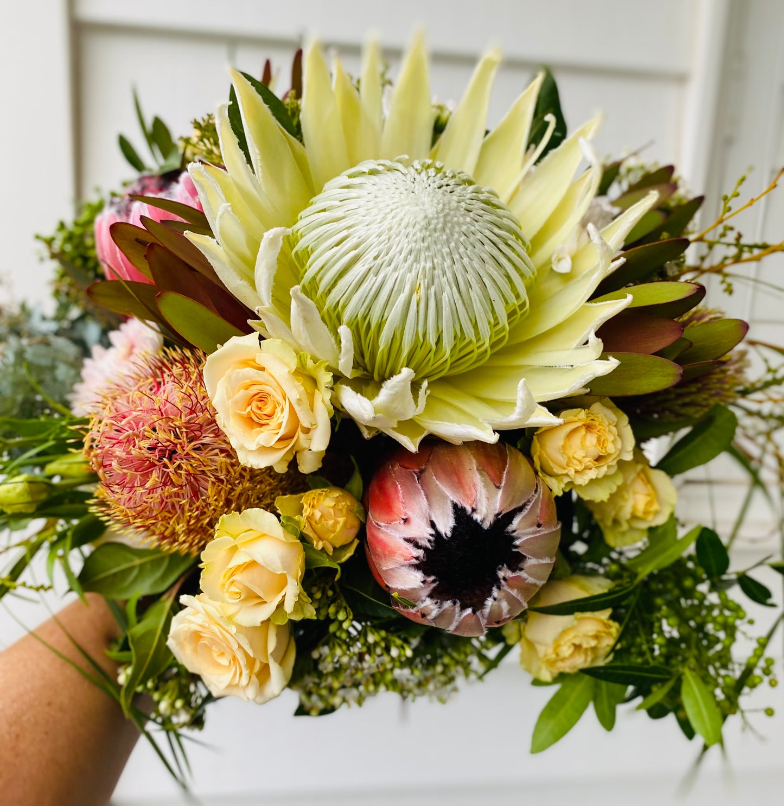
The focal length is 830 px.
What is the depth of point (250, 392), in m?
0.275
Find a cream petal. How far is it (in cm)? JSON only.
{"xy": [410, 107], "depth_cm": 33.2}
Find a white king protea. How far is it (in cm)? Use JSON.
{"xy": [415, 248], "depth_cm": 28.7}
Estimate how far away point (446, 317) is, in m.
0.290
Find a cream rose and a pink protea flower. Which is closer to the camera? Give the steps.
Cream rose: pixel (270, 402), depth ~ 27.2 cm
Pink protea flower: pixel (172, 457), depth ~ 30.1 cm
Compare the depths: 27.2 < 30.1
Closer to the camera: cream rose
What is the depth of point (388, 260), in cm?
28.8
